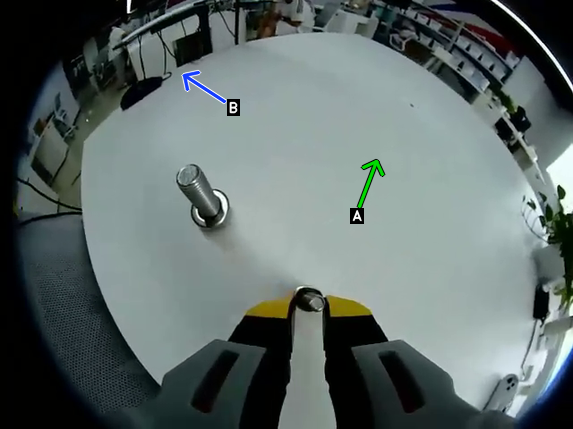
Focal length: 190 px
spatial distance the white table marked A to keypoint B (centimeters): 42.8
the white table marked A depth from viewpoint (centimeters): 21.7
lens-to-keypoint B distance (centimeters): 27.4
